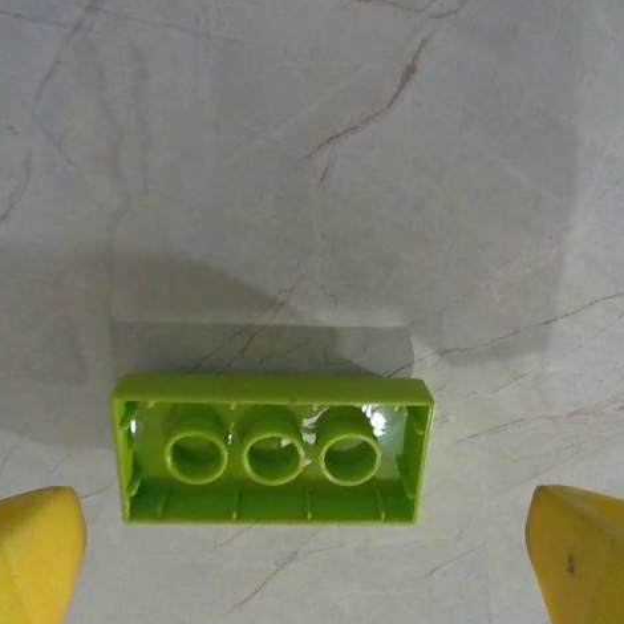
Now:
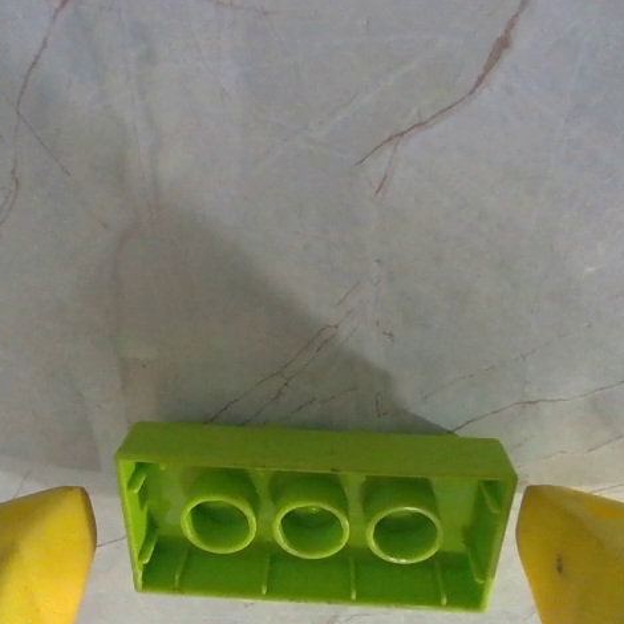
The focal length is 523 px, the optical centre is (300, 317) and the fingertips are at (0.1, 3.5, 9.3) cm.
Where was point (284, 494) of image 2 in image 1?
[250, 431]
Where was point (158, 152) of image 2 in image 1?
[147, 147]
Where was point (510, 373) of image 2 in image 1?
[430, 327]
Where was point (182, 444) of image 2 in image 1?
[164, 385]
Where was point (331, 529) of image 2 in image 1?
[289, 461]
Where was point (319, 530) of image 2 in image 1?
[279, 464]
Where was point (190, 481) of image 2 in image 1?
[171, 423]
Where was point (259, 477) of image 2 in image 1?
[229, 411]
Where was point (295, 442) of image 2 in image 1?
[259, 384]
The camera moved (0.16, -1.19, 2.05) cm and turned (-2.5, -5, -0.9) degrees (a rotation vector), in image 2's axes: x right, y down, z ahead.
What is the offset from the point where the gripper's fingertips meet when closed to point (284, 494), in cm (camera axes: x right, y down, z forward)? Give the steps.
Match in image 1: (250, 431)
Lens distortion: small
Without the rotation = (250, 431) rotated by (2.5, 5, 0.9) degrees = (294, 406)
Shift in y = 406 − 494 = -88 px
Pixels from centre = 406 − 317 = 89 px
Depth = (focal length × move down − pixels from centre × move ahead) ÷ shift = (523 × (-1.19) − 89 × 2.05) ÷ (-88) = (-622.37 − 182.45) ÷ (-88) = -804.82 ÷ (-88) = 9.1 cm
Right of the camera = (x − centre x) × depth ÷ focal length = (284 − 300) × 9.1 ÷ 523 = -0.3 cm
Down from the camera = (y − centre y) × depth ÷ focal length = (494 − 317) × 9.1 ÷ 523 = 3.1 cm
From the fingertips = (right, down, depth) − fingertips = (-0.3, 3.1, 9.1) − (0.1, 3.5, 9.3) = (-0.4, -0.4, -0.2) cm
Is that point where the fingertips would close? yes
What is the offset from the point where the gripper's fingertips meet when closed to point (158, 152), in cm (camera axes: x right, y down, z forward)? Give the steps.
Match in image 1: (147, 147)
Lens distortion: small
Without the rotation = (147, 147) rotated by (2.5, 5, 0.9) degrees = (196, 123)
Shift in x = 196 − 158 = 38 px
Pixels from centre = 196 − 300 = -104 px
Depth = (focal length × move right − pixels from centre × move ahead) ÷ shift = (523 × 0.16 − (-104) × 2.05) ÷ 38 = (83.68 − (-213.2)) ÷ 38 = 296.88 ÷ 38 = 7.8 cm
Right of the camera = (x − centre x) × depth ÷ focal length = (158 − 300) × 7.8 ÷ 523 = -2.1 cm
Down from the camera = (y − centre y) × depth ÷ focal length = (152 − 317) × 7.8 ÷ 523 = -2.5 cm
From the fingertips = (right, down, depth) − fingertips = (-2.1, -2.5, 7.8) − (0.1, 3.5, 9.3) = (-2.2, -6.0, -1.5) cm
Is that point where the fingertips would close? no
